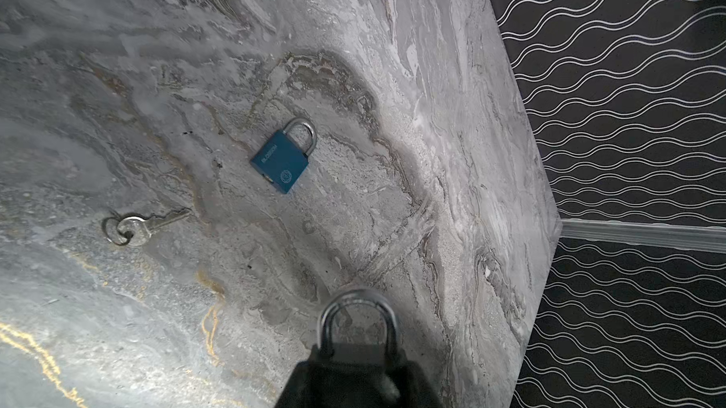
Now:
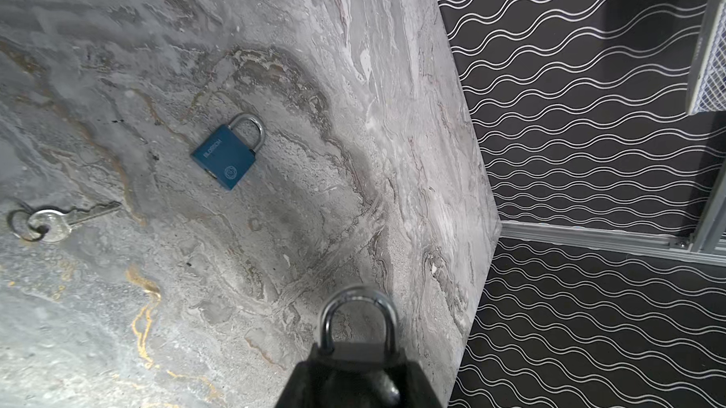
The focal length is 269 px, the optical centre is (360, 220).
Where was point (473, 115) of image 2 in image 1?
[528, 104]
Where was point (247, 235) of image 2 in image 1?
[301, 238]
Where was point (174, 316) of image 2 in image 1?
[237, 316]
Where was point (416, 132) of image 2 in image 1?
[465, 126]
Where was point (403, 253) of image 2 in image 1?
[454, 256]
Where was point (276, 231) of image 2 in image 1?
[328, 234]
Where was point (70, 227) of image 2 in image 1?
[150, 233]
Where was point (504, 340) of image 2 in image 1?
[569, 352]
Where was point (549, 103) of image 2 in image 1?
[620, 84]
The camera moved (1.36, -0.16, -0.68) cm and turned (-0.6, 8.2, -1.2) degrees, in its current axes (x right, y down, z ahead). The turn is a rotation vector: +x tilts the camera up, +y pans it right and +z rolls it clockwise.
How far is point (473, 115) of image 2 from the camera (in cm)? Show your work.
In image 1: (528, 104)
Lens distortion: small
With the camera's turn undone = (528, 104) rotated by (0.6, -8.2, 1.2) degrees = (481, 112)
Disparity in x = 481 - 473 = 8 px, too small to triangulate
Estimated depth ≈ 62.5 cm
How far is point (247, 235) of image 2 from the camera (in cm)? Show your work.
In image 1: (301, 238)
Lens distortion: small
With the camera's turn undone = (301, 238) rotated by (0.6, -8.2, 1.2) degrees = (259, 234)
Disparity in x = 259 - 247 = 12 px
Pixels from centre = 259 - 360 = -101 px
Depth = (focal length × move right - pixels from centre × move ahead) / disparity = (269 × 1.36 - (-101) × (-0.68)) / 12 = (365.84 - 68.68) / 12 = 297.16 / 12 = 24.8 cm
